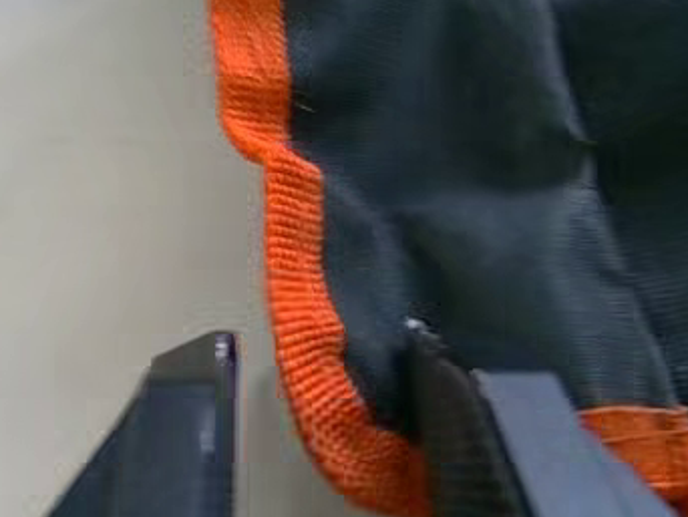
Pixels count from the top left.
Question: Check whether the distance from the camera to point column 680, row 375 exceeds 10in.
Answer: No.

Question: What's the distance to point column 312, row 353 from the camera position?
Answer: About 3.9in.

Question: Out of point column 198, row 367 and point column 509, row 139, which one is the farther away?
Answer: Point column 509, row 139.

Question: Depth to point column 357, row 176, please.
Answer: About 4.7in.

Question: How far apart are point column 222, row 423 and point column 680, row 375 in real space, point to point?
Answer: About 2.3in.

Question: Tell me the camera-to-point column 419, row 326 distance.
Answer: About 4.2in.

